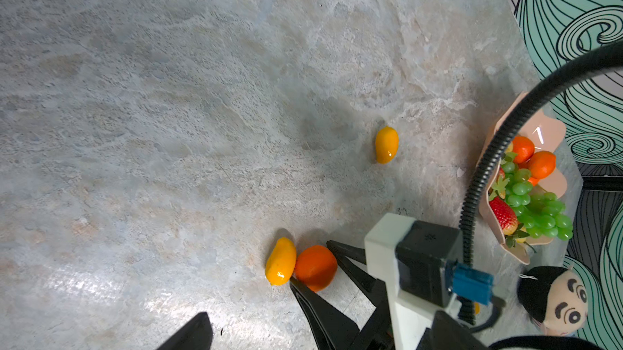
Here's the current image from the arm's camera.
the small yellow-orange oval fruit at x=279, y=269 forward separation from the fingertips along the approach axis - 3.6in
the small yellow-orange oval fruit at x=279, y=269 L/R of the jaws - left
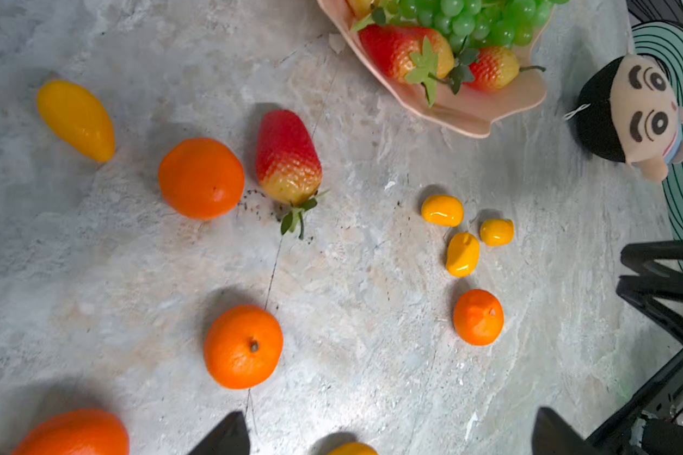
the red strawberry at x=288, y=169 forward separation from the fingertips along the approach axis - 5.7in
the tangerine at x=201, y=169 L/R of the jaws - left
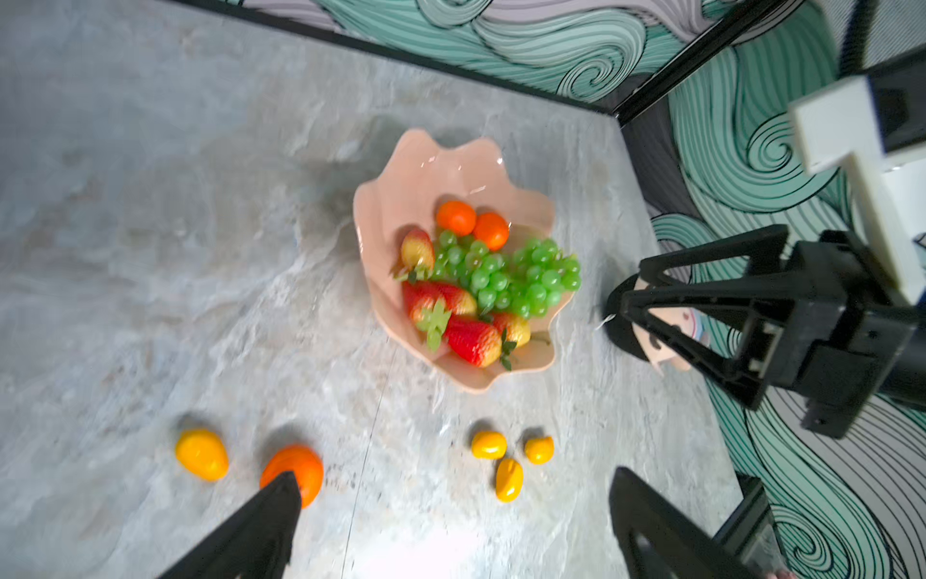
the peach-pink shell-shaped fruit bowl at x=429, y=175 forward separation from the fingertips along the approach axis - 12.0in
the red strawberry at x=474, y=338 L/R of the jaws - right
